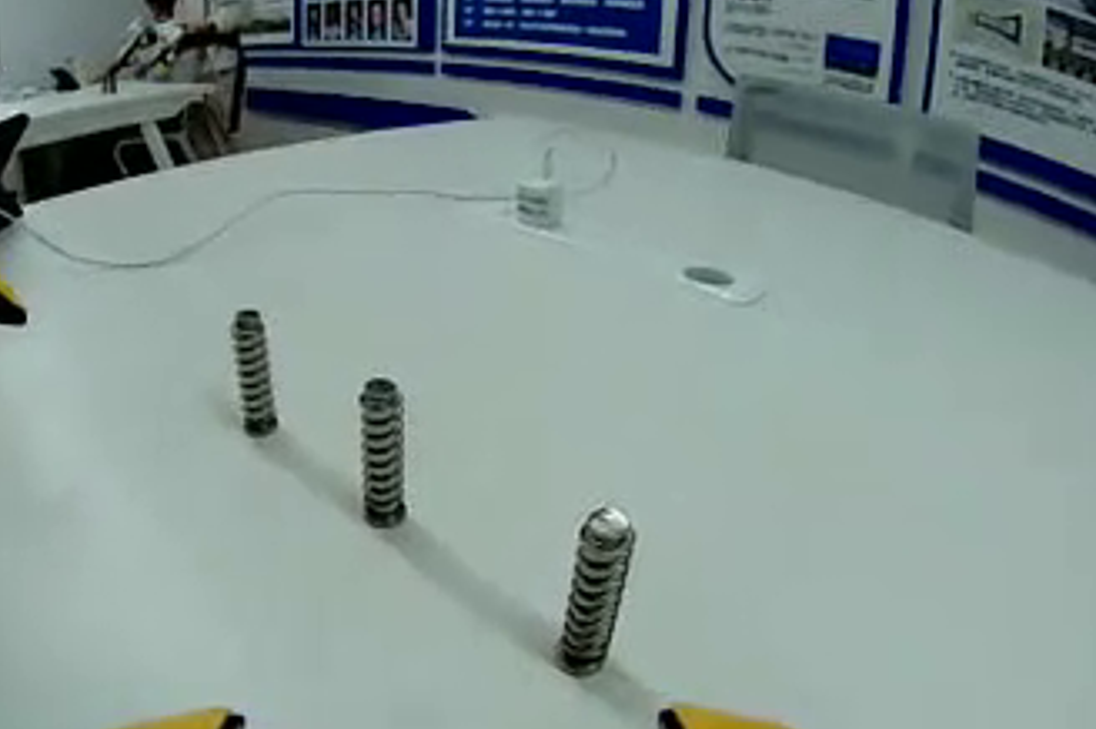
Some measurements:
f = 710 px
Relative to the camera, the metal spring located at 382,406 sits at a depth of 0.245 meters.
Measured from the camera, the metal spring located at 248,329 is 0.296 meters away.
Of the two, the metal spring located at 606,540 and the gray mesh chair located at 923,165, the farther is the gray mesh chair.
